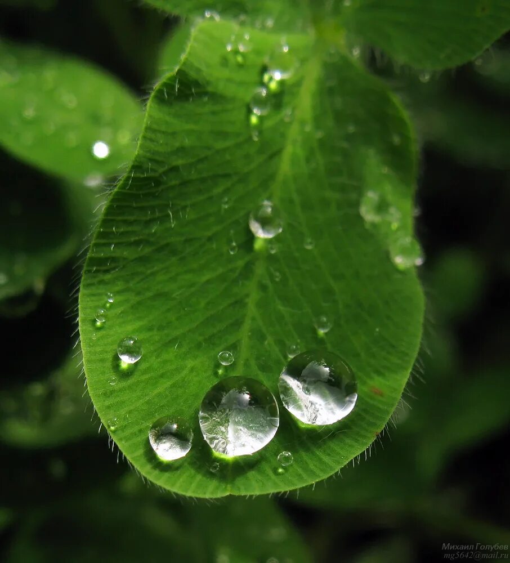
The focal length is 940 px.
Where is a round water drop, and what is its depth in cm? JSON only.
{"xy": [238, 416], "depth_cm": 3.9}
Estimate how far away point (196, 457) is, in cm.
3.9
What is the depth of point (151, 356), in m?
0.040
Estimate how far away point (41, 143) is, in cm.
5.6
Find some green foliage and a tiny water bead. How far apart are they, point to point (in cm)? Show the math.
Green foliage: at (252, 281), depth: about 4.3 cm
Tiny water bead: at (318, 388), depth: about 4.0 cm
Gap in the image plane: about 0.5 cm
Depth gap = 4.3 - 4.0 = 0.3 cm
Total distance = sqrt(gap in the image plane^2 + depth gap^2) = sqrt(0.5^2 + 0.3^2) = 0.6 cm
